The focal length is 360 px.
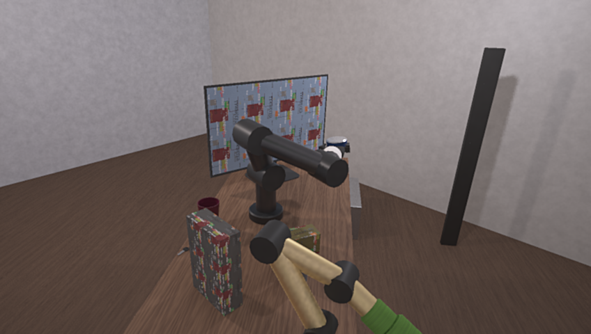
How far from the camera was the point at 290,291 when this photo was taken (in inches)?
26.03

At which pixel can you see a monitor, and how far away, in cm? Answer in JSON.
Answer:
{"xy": [268, 107], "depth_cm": 155.1}

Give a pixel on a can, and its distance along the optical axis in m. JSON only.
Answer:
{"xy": [336, 141], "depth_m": 1.430}

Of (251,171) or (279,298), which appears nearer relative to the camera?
(279,298)

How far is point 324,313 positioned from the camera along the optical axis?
708mm

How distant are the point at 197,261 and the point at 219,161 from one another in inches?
24.22

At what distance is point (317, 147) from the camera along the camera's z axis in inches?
71.17

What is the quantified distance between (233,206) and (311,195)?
1.109ft

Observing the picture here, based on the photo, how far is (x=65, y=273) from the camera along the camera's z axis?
2.309 m

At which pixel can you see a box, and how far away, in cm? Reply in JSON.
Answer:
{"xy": [215, 259], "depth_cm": 86.6}

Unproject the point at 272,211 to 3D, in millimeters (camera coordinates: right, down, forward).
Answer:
(-86, 167, 1331)

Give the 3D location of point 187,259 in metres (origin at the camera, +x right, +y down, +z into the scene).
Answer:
(-0.338, 0.290, 1.121)

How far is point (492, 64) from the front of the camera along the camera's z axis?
7.141 feet

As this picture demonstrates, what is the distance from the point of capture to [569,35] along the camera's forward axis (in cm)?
225.7

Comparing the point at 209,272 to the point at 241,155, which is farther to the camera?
the point at 241,155

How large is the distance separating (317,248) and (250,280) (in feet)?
0.794

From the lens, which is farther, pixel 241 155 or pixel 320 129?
pixel 320 129

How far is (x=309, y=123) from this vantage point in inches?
67.73

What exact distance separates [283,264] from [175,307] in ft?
1.496

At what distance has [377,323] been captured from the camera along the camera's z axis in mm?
660
